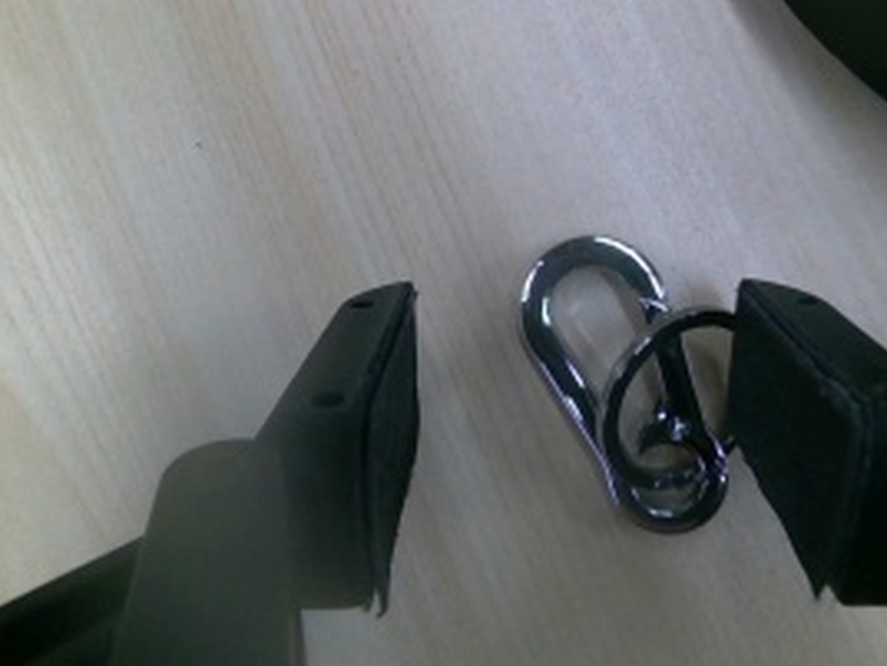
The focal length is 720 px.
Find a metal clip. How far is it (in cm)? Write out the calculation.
Location: (670, 495)
Opposite edges: (574, 240), (723, 498)
Apparent size = sqrt((723 - 574)^2 + (498 - 240)^2) = 298 px
Physical size: about 4.8 cm
Distance = focal length * physical size / apparent size = 720 * 4.8 / 298 = 11.6 cm
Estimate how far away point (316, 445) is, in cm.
6.8
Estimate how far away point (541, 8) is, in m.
0.119
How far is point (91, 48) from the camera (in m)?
0.122
